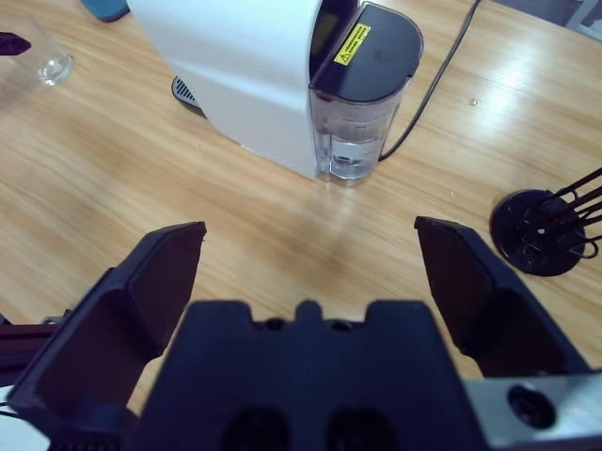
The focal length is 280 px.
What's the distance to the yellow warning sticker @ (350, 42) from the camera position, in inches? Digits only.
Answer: 9.3
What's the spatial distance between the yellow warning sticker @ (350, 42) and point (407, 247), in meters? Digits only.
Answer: 0.233
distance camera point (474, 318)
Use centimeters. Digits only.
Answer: 7.8
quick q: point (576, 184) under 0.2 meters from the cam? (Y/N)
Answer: N
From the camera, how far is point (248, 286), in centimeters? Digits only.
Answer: 36.0
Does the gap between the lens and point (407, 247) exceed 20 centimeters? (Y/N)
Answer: Y
